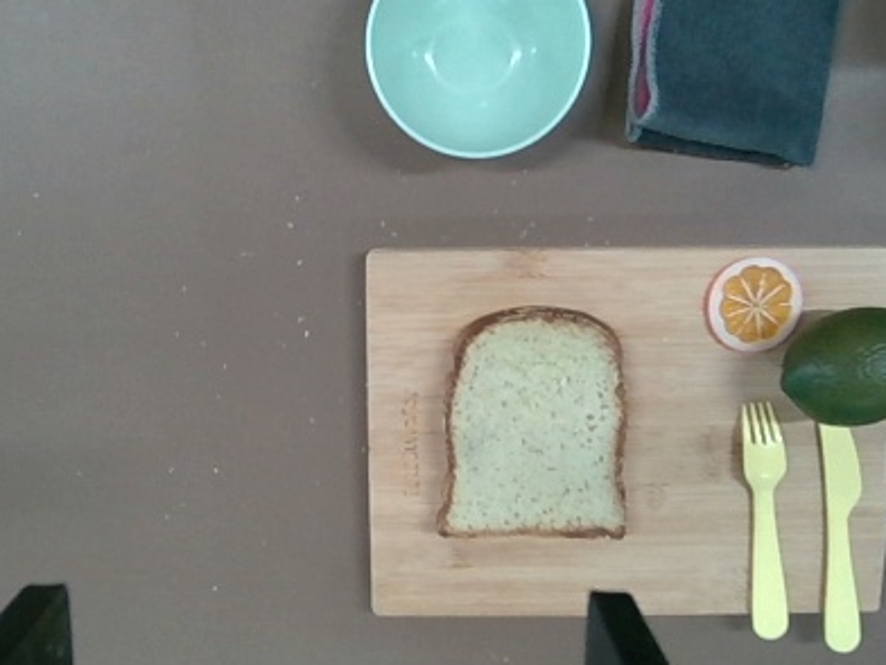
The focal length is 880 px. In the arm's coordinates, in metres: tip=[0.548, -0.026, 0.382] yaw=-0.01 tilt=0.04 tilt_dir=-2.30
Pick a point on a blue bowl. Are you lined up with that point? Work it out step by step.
Blue bowl: pixel (475, 46)
Going straight down, the gripper lands at: (387, 301)
Error right in the picture ≈ 0.054 m
Error up in the picture ≈ 0.149 m
Picture right, in the arm's axes = (cos(yaw), sin(yaw)) = (cos(-0.01), sin(-0.01)) = (1.000, -0.010)
Picture up, in the arm's axes = (-sin(yaw), cos(yaw)) = (0.010, 1.000)
Move = error right × picture right + error up × picture up = 0.054 × (1.000, -0.010) + 0.149 × (0.010, 1.000) = (0.055, 0.148) m
Goal = tip + move = (0.548, -0.026) + (0.055, 0.148) = (0.603, 0.122) m
Length of the move = √(0.055² + 0.148²) = 0.158 m
Lined up (within 0.02 m)? 0.158 ≥ 0.02, so no
